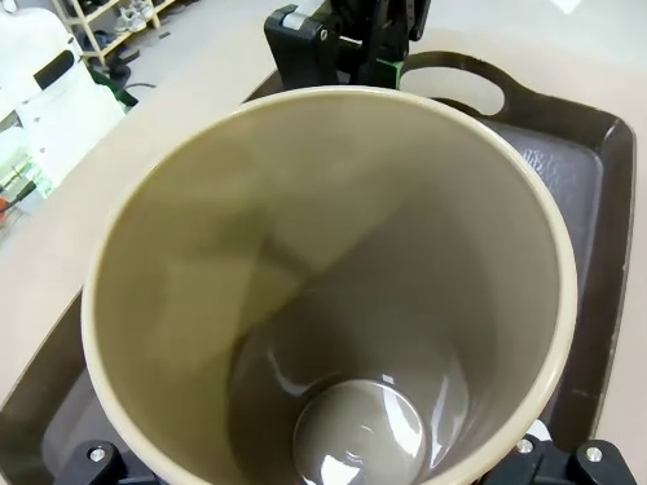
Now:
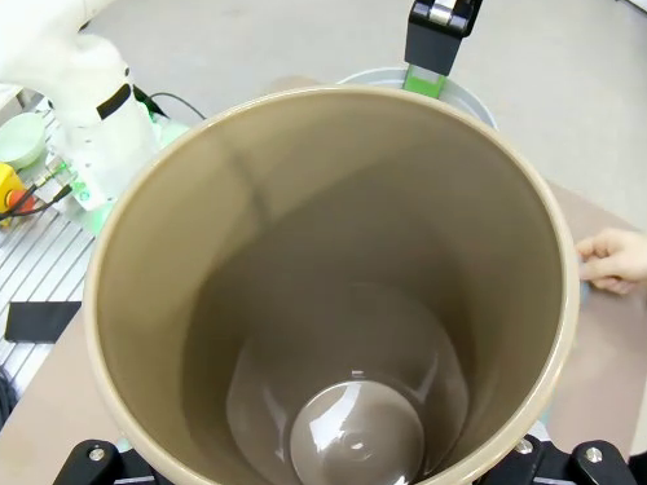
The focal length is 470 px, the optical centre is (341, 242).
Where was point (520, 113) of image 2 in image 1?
hidden
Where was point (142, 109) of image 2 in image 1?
[105, 92]
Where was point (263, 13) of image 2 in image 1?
hidden
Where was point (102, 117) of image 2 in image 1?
[42, 86]
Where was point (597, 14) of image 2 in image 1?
[635, 0]
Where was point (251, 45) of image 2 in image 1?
hidden
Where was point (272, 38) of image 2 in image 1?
hidden
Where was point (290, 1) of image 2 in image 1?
hidden
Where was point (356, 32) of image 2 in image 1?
hidden
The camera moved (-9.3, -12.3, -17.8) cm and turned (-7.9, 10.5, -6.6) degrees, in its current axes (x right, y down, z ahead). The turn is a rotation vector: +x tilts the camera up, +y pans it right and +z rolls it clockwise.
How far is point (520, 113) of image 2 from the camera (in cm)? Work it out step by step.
Match in image 1: hidden, so can't triangulate
Depth by eye ≈ 188.6 cm
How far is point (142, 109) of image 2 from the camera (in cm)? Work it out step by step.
Match in image 1: (105, 92)
Lens distortion: too large to triangulate
Depth by eye ≈ 64.0 cm
